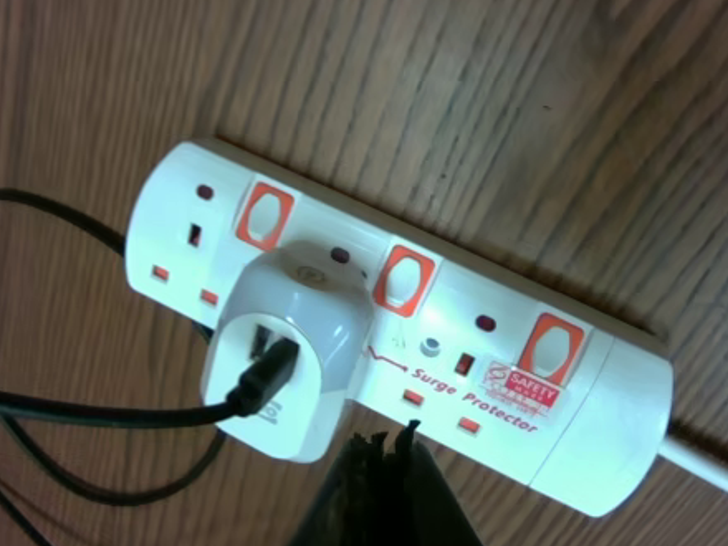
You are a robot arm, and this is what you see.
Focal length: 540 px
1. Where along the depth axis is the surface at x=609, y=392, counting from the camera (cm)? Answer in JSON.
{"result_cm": 17.0}
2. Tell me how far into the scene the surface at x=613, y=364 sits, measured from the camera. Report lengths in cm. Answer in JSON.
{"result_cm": 16.9}
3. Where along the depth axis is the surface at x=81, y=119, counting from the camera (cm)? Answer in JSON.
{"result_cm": 23.0}
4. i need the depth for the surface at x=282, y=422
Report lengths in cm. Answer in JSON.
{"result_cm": 17.4}
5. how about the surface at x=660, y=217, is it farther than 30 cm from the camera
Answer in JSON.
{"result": false}
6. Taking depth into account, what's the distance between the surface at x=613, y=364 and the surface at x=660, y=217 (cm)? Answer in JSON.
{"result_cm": 5.1}
